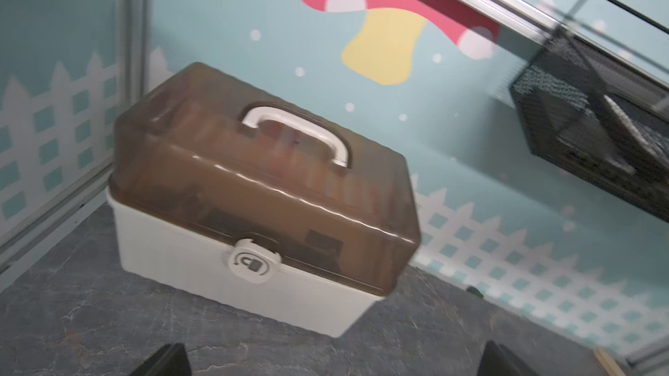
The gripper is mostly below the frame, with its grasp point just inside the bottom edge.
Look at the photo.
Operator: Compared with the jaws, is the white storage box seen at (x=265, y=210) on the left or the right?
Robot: Left, as far as I can tell.
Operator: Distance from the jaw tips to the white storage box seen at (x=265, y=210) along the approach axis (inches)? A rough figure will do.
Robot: Close to 7 in.
